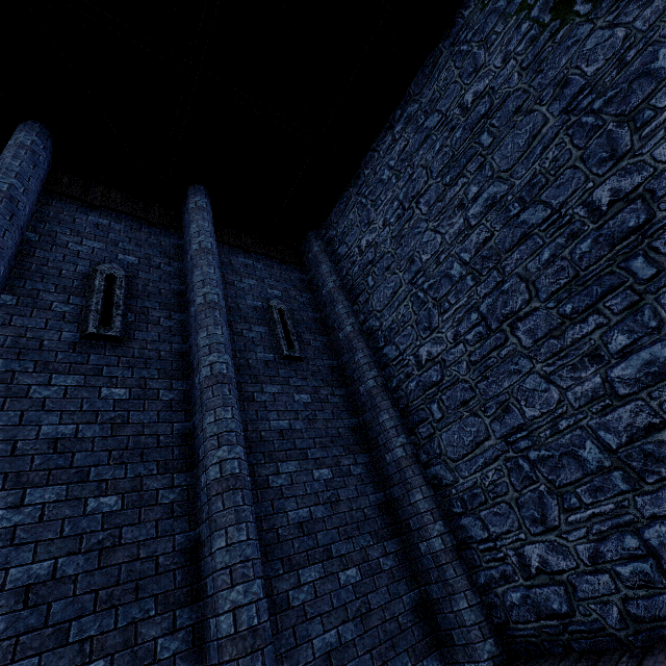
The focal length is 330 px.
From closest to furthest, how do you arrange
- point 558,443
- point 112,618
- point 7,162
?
point 112,618 < point 558,443 < point 7,162

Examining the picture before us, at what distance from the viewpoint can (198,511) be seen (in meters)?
4.31

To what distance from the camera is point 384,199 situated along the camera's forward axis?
314 inches

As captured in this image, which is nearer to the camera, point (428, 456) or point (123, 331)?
point (123, 331)

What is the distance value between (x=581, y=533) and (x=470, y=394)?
2175mm

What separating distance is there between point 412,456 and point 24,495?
17.8ft

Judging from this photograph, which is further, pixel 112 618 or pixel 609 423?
pixel 609 423

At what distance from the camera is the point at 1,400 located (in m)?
4.04

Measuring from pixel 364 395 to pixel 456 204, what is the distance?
4.20 meters

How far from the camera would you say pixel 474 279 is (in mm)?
5793

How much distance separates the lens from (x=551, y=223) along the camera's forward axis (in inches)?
193

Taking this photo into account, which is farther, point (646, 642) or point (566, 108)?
point (566, 108)

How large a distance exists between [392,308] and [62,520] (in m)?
6.16

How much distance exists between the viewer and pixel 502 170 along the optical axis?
565 cm

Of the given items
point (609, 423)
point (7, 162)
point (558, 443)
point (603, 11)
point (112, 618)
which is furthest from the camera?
point (7, 162)

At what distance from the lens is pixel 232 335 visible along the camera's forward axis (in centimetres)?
670

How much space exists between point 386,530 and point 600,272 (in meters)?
5.15

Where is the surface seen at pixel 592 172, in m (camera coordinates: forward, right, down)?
(4.58, 3.57, -2.21)

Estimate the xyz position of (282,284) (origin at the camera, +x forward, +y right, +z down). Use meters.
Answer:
(8.77, -1.33, -1.27)

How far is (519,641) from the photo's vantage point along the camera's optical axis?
4.50m

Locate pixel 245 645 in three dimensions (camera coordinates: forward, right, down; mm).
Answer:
(3197, -844, 3002)

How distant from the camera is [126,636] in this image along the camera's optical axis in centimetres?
338

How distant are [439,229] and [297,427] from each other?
15.4 ft
